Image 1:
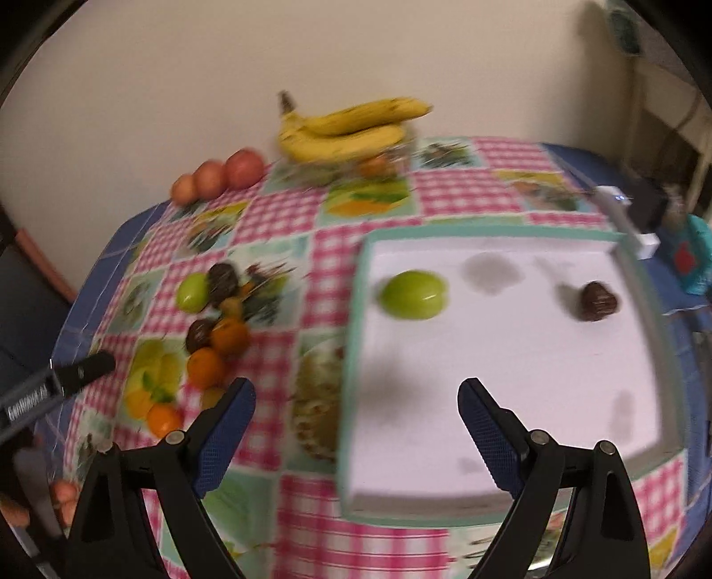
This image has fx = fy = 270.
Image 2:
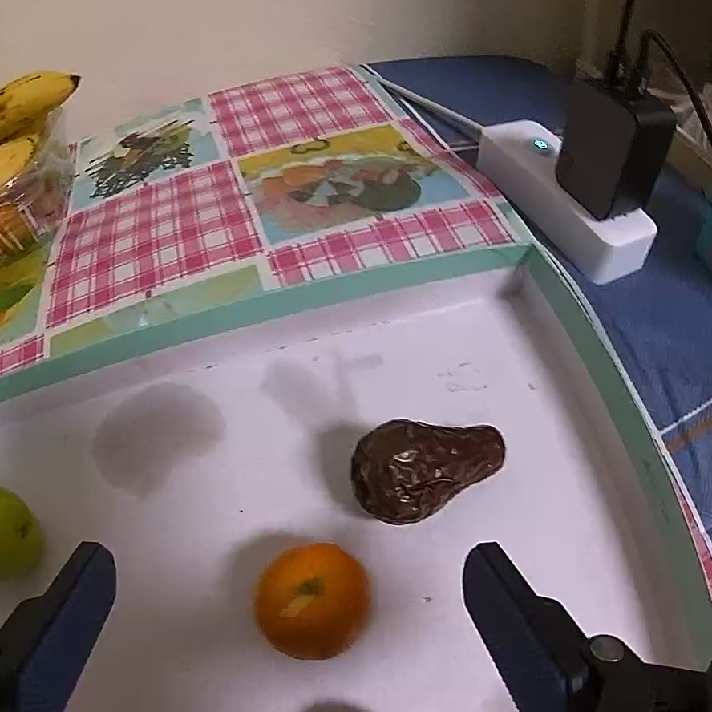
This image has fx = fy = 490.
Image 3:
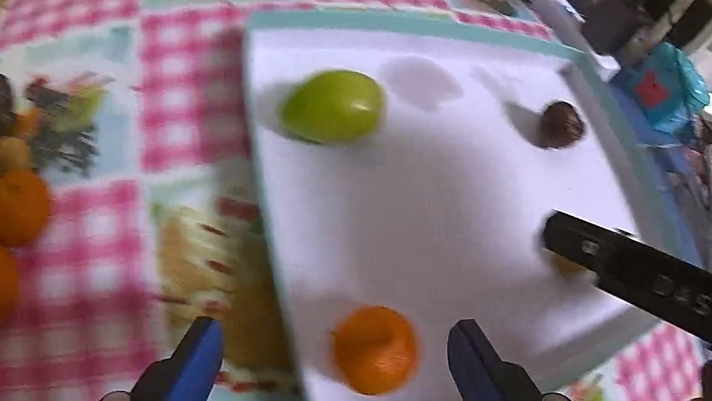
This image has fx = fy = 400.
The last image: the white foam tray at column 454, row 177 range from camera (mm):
216
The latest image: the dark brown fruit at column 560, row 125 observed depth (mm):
223
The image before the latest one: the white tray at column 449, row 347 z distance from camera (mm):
195
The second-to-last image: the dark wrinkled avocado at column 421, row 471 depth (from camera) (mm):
142
